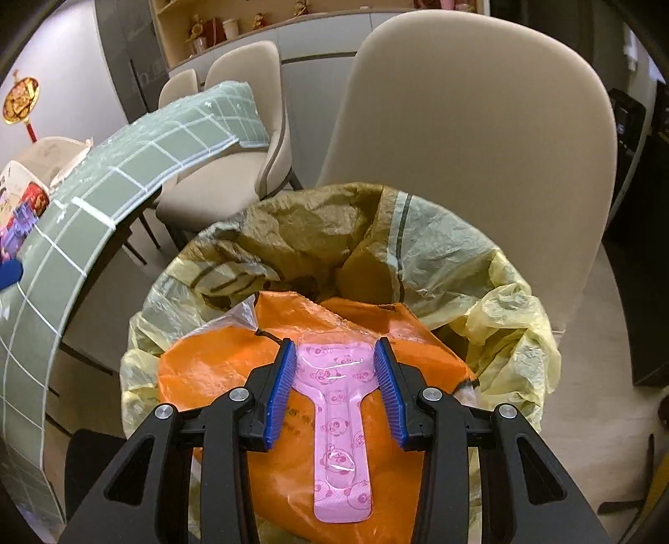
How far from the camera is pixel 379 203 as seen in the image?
15.0 centimetres

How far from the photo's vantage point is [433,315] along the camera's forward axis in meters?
0.129

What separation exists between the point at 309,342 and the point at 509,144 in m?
0.302

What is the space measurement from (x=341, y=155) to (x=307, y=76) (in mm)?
836

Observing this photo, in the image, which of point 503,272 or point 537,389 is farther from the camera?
point 503,272

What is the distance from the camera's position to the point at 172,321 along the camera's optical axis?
125mm

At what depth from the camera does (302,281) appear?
16.5 cm

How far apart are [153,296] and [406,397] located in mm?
142

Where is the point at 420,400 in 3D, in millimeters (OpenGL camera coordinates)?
(27, -37, -72)

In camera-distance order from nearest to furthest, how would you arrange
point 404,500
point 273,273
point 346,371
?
point 404,500
point 346,371
point 273,273

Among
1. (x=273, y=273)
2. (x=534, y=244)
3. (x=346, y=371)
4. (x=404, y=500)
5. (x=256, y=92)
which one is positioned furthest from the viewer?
(x=256, y=92)

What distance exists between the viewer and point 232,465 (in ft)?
0.158

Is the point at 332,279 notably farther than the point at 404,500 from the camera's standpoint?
Yes

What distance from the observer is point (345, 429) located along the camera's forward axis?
8.2cm

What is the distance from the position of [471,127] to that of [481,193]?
0.275 ft

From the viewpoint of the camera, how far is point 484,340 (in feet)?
0.360

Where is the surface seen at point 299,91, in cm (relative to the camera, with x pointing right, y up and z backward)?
(-15.7, 84.7, -91.3)

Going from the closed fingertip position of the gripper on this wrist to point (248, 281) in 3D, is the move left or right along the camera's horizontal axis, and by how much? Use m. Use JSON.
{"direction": "left", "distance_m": 0.055}

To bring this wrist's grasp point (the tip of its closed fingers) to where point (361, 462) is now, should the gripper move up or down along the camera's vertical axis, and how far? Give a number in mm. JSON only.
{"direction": "down", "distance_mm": 23}

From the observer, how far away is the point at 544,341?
83 mm

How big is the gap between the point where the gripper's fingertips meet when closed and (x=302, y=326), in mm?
24

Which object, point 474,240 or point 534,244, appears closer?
point 474,240

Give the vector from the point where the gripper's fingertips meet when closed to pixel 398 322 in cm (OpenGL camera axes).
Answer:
(3.2, 1.5, -0.3)

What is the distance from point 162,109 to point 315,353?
0.679m

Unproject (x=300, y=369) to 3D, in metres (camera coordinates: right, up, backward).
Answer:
(-0.015, -0.039, -0.110)

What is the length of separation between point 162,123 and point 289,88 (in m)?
0.952

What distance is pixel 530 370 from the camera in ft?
0.257
